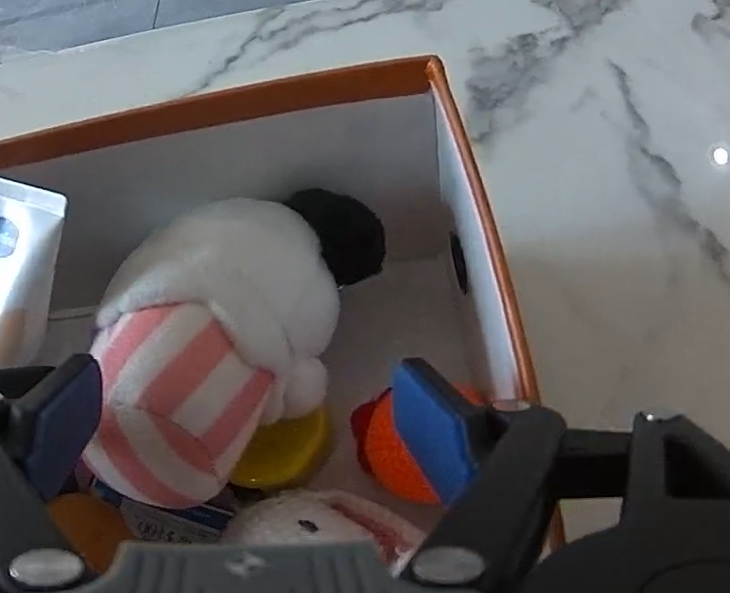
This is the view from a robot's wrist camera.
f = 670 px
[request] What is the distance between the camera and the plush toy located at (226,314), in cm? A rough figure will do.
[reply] About 19 cm.
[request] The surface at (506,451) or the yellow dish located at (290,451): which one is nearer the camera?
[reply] The surface at (506,451).
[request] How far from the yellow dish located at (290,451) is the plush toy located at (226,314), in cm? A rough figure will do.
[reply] About 7 cm.
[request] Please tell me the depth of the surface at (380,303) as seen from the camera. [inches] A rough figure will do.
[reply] About 11 in.
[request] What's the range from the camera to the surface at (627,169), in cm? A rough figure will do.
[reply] About 31 cm.
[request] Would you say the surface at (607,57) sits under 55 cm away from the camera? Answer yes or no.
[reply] Yes.
